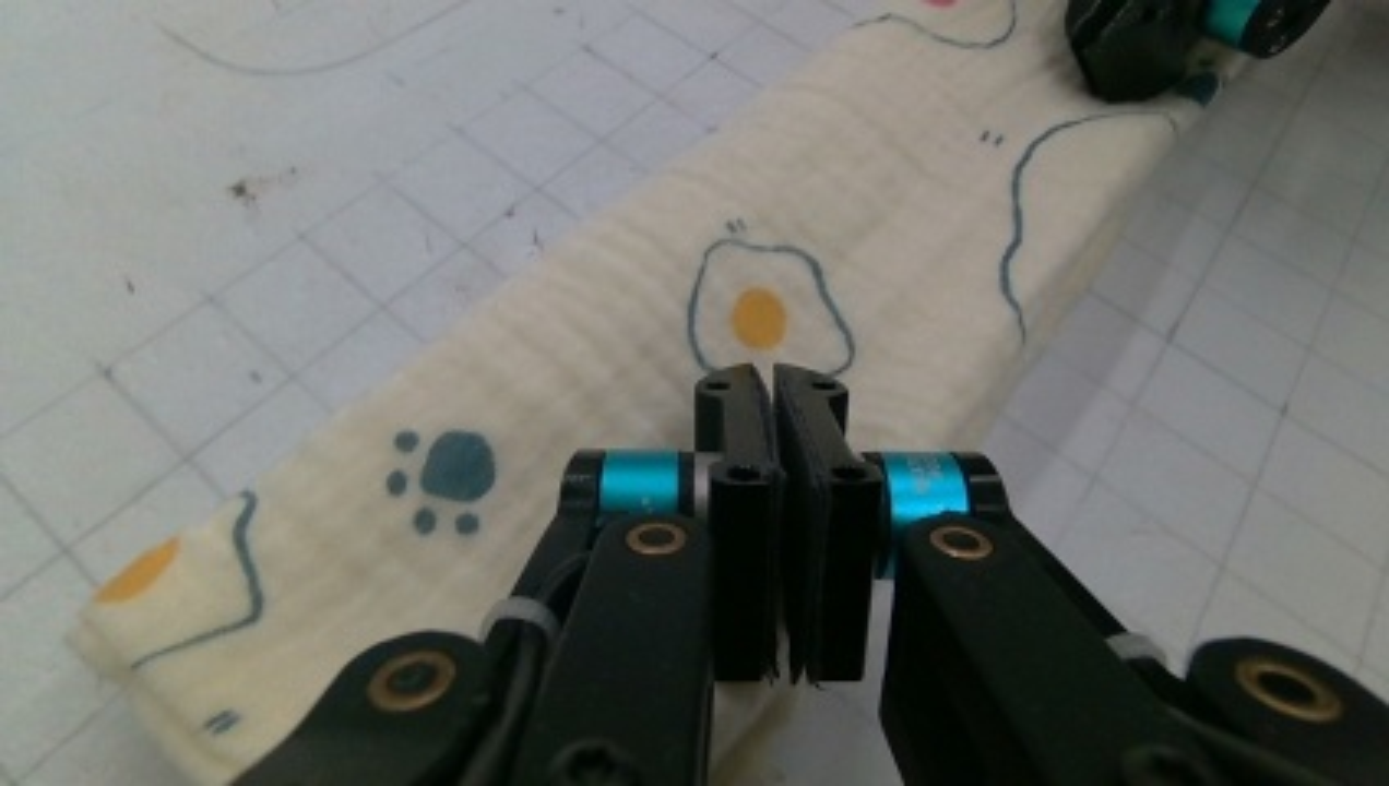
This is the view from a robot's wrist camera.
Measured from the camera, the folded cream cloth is 0.131 m away.
